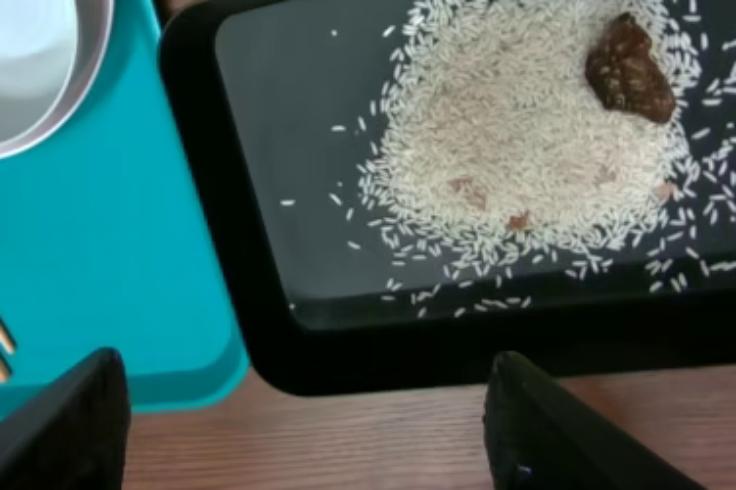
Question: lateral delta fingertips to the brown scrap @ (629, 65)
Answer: Right: 128 millimetres.

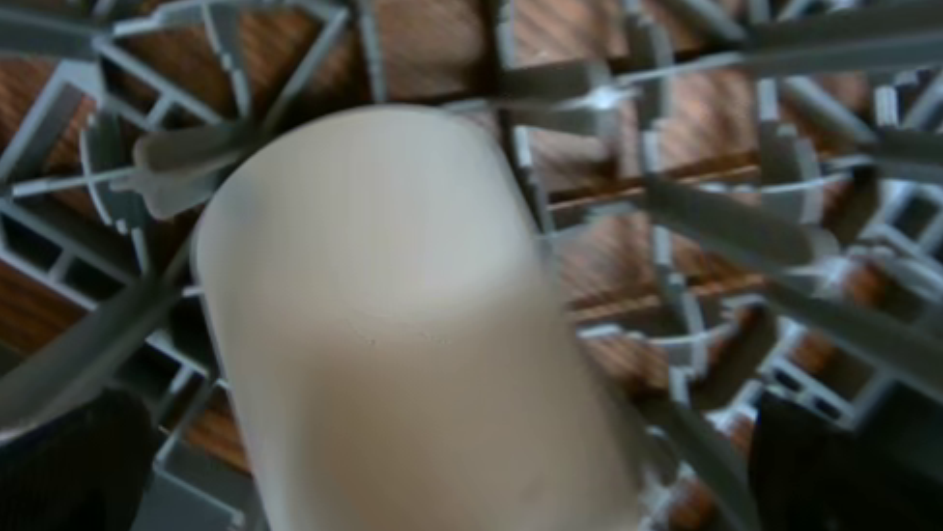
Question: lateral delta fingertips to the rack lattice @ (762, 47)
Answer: Right: 84 millimetres.

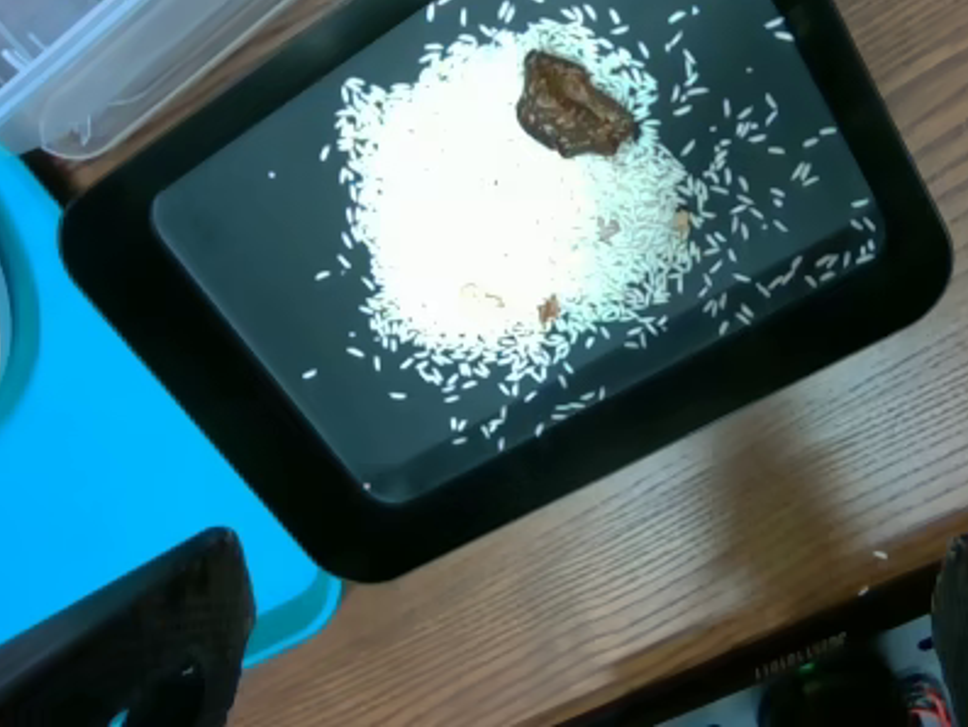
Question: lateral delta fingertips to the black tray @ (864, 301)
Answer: Right: 103 millimetres.

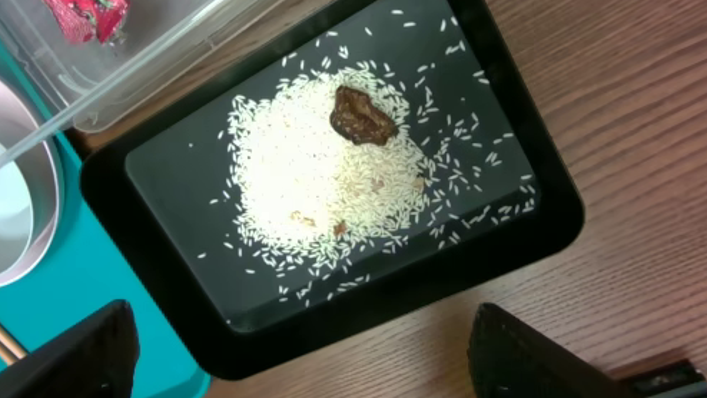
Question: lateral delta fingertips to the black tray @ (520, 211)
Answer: Right: 142 millimetres.

